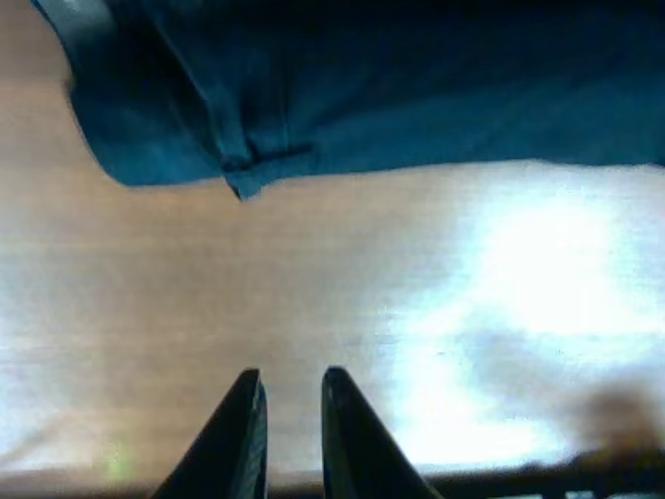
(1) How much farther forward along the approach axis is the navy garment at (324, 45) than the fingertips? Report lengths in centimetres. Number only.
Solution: 19.9
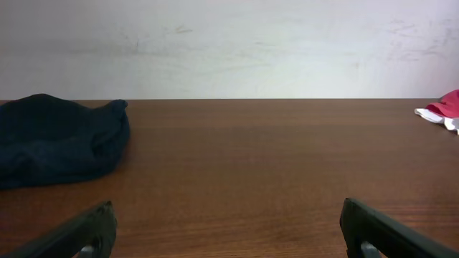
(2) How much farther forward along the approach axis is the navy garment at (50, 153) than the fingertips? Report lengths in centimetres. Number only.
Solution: 18.7
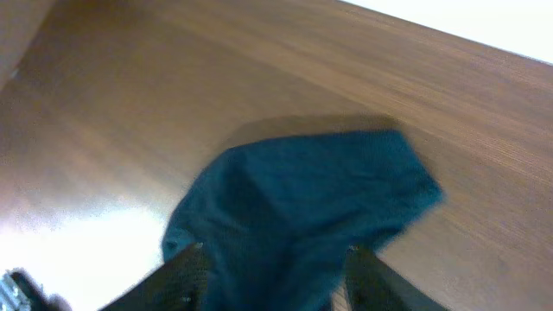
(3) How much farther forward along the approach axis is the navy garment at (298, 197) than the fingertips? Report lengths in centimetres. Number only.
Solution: 25.2
